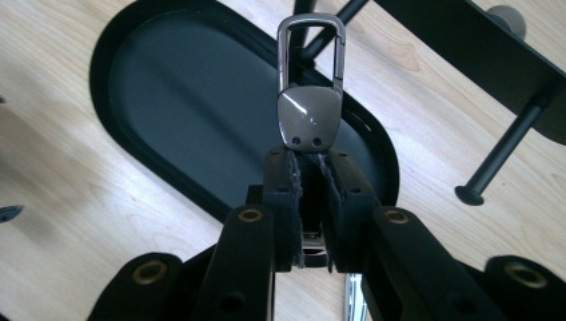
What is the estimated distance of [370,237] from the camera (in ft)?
0.240

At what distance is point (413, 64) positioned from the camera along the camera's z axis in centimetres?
29.1

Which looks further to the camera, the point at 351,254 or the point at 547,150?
the point at 547,150

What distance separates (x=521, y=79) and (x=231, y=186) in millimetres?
226

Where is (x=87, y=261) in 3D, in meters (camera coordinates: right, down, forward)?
(-0.182, 0.094, 0.269)

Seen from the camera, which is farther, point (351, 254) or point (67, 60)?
point (67, 60)

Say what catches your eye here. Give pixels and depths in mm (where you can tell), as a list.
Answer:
- rack [503, 143]: 92 mm
- metal key clip [309, 100]

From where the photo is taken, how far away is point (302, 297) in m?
0.277

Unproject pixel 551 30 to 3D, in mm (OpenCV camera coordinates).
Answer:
(279, -135, 300)

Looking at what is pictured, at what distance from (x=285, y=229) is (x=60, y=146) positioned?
0.286 m

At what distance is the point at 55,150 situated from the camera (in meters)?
0.271

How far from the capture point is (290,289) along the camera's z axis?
27.6cm

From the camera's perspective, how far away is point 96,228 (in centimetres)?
27.0

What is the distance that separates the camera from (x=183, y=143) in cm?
27.4

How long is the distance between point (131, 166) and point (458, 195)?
269 millimetres

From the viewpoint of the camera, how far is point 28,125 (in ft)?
0.886

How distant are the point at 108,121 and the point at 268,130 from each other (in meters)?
0.147

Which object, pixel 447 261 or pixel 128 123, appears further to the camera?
pixel 128 123
